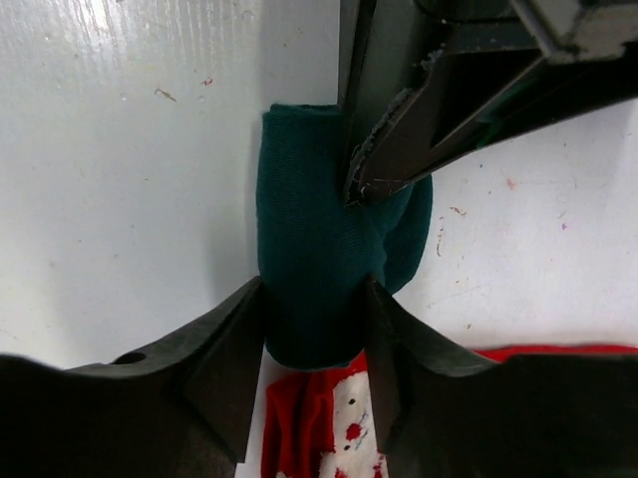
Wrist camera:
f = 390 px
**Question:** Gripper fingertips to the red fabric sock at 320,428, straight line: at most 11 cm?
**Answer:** yes

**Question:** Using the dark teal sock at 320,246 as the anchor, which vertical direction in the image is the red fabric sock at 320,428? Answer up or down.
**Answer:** down

